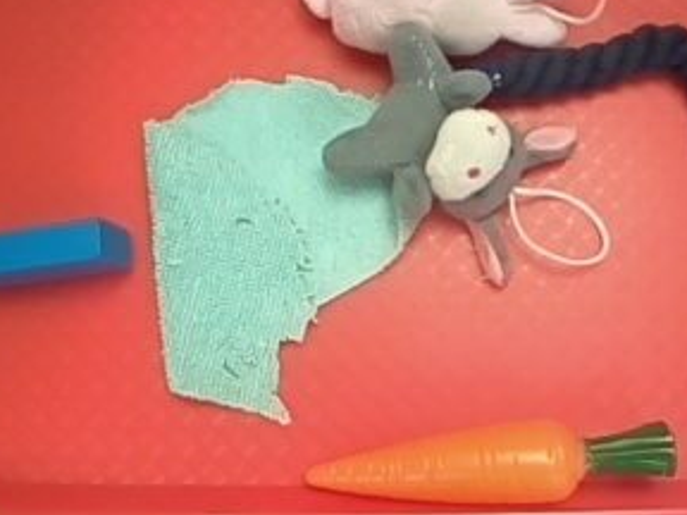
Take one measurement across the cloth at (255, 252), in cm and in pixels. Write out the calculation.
True span ≈ 9.1 cm
Endpoints: (156, 261), (406, 240)
Span in the image = √((406 − 156)² + (261 − 240)²) = 251 px
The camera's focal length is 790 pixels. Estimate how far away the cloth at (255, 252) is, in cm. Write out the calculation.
Distance from the camera = focal length × true span / span in the image = 790 × 9.1 / 251 = 28.6 cm
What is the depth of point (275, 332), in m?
0.284
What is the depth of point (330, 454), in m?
0.283
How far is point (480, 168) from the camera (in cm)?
26.3
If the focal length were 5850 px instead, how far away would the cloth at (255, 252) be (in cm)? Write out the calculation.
Distance from the camera = focal length × true span / span in the image = 5850 × 9.1 / 251 = 212.1 cm
